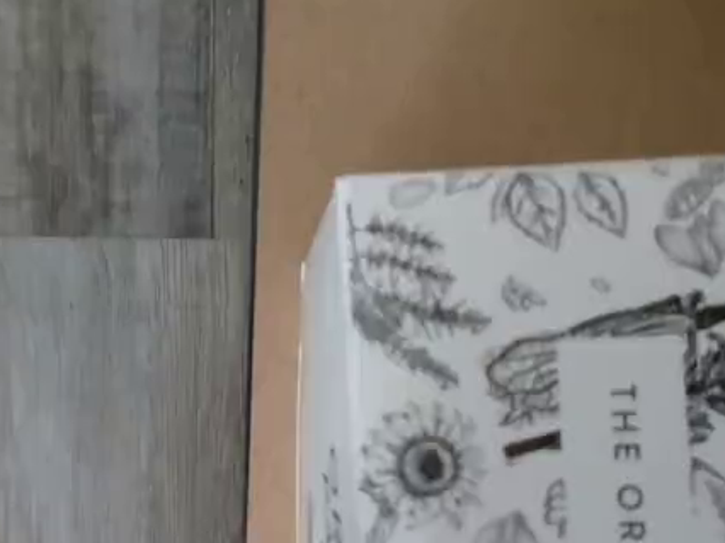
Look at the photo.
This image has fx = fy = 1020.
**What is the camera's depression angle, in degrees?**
85°

